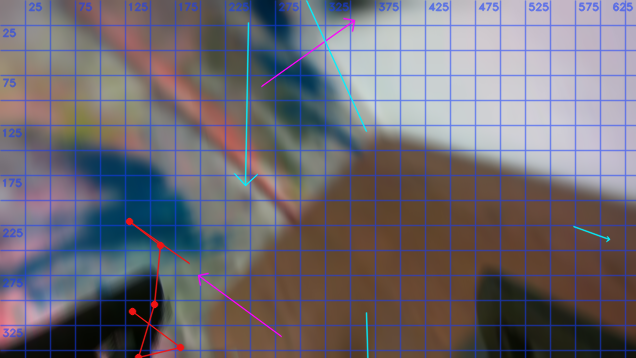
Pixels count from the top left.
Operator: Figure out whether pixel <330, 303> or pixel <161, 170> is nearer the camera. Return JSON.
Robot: {"result": "pixel <330, 303>"}
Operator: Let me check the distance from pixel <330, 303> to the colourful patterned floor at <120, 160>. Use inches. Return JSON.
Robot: {"result_in": 25.8}
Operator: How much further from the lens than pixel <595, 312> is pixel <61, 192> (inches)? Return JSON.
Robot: {"result_in": 15.6}
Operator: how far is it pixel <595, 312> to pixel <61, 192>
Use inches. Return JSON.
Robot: {"result_in": 43.7}
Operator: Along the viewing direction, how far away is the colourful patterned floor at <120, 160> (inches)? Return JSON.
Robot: {"result_in": 33.6}
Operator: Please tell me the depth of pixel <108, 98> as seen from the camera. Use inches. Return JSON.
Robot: {"result_in": 31.6}
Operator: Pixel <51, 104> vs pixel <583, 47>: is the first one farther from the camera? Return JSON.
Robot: {"result": true}
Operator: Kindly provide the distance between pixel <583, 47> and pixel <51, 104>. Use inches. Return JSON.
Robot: {"result_in": 40.9}
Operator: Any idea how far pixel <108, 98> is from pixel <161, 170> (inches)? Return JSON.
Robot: {"result_in": 8.7}
